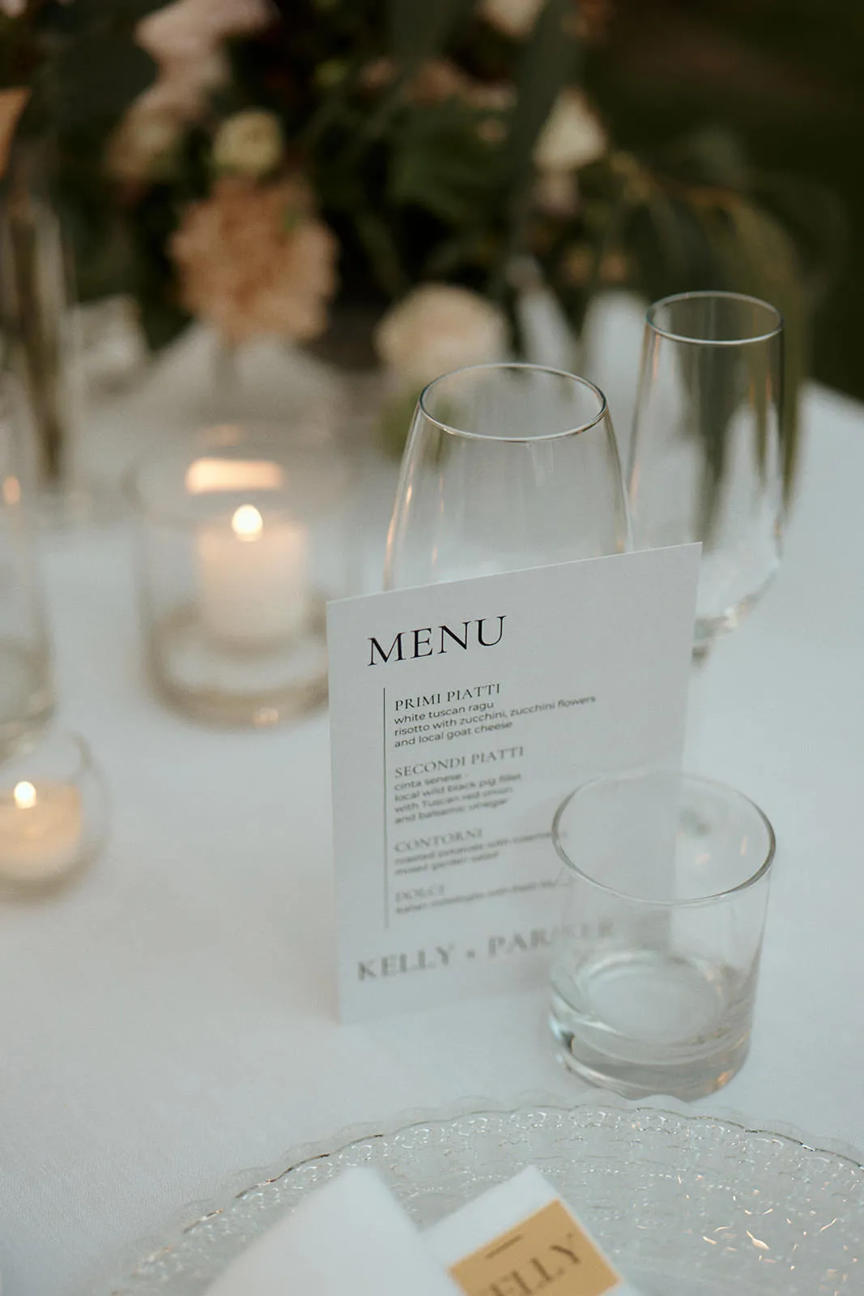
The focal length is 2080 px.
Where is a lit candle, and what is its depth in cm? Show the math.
Pixel: (253, 578)
Endpoints: (250, 505), (255, 647)
Size in pixels = sqrt((255 - 250)^2 + (647 - 505)^2) = 142 px
Physical size ≈ 6.5 cm
Distance from the camera = focal length * physical size / size in pixels = 2080 * 6.5 / 142 = 95.2 cm
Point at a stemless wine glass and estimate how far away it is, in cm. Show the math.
Pixel: (710, 447)
Endpoints: (705, 292), (708, 650)
Size in pixels = sqrt((708 - 705)^2 + (650 - 292)^2) = 358 px
Physical size ≈ 13.6 cm
Distance from the camera = focal length * physical size / size in pixels = 2080 * 13.6 / 358 = 79.0 cm
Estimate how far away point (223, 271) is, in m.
1.08
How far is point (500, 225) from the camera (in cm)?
111.8
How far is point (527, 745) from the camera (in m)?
0.73
